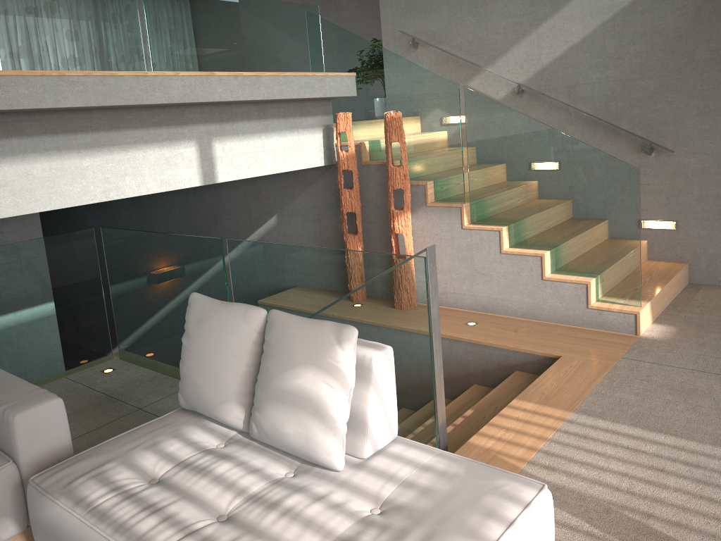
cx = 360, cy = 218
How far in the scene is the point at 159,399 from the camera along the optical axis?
3.79m

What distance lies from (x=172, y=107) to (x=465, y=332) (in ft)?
8.51

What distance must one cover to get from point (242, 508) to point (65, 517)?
607 millimetres

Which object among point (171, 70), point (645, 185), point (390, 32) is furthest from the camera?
point (390, 32)

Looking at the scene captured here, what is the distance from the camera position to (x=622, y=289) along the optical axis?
427cm

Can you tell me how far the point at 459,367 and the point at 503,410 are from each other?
3.83ft

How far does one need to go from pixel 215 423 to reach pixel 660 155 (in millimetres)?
4296

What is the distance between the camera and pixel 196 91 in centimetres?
405

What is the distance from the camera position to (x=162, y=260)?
395 cm

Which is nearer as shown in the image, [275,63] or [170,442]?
[170,442]

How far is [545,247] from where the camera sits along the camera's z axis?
4575 mm

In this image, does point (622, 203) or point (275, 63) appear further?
point (275, 63)

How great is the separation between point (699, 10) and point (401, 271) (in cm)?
372

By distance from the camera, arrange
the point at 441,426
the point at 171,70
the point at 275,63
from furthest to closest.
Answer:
the point at 275,63
the point at 171,70
the point at 441,426

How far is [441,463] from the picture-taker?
216 cm

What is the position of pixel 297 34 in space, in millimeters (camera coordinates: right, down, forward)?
(-509, -1487, 5030)

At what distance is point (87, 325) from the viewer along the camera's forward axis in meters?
4.37

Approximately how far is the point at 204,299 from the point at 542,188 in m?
2.75

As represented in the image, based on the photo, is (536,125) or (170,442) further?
(536,125)

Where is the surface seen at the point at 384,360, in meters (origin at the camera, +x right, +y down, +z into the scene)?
(0.09, 0.52, 2.28)

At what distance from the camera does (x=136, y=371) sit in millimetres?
4265

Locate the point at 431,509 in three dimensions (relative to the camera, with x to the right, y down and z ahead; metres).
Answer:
(0.22, 0.89, 1.90)

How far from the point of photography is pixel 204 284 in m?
3.71
